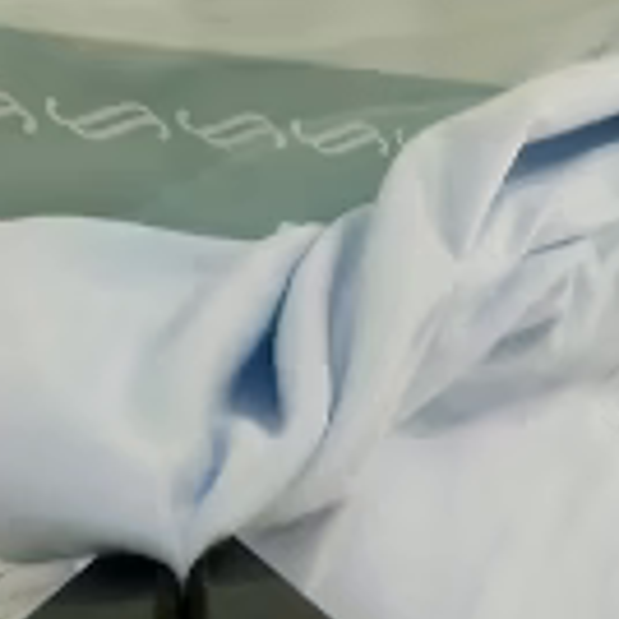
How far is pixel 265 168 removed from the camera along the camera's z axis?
288 millimetres

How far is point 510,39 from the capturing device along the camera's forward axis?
34.2 cm

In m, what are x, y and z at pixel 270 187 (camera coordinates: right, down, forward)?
(-0.010, -0.031, 0.289)

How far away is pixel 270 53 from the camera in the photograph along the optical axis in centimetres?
28.9

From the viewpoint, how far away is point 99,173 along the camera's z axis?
260mm

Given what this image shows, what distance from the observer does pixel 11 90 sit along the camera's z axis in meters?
0.25

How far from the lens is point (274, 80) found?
0.29 metres

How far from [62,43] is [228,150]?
0.164 feet

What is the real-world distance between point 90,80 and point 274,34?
5.5cm

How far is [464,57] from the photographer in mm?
331

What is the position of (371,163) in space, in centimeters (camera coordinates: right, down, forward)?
(1.7, -4.0, 31.0)

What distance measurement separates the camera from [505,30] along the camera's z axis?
0.34m

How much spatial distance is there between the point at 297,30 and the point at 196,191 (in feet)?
0.17

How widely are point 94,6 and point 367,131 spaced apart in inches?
3.34

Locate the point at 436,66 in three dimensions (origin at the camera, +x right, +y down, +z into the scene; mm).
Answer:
(35, -68, 324)

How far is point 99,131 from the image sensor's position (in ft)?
0.85

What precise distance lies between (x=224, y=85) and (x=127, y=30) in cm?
2.9
